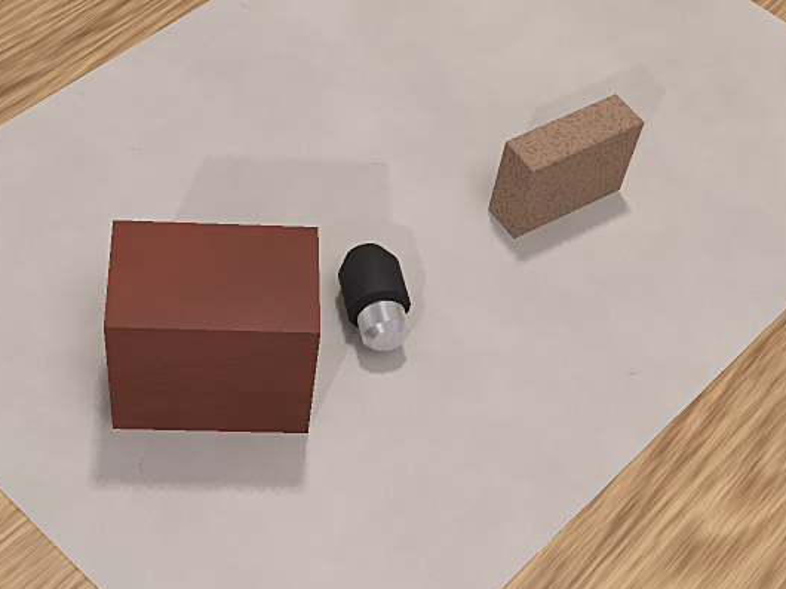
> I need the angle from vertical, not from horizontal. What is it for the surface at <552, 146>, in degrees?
90
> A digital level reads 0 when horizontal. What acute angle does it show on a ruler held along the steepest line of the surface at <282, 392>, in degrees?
90
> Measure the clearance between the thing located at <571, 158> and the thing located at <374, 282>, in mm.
54
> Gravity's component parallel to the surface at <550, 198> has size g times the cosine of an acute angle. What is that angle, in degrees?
0
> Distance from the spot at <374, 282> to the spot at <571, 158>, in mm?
92
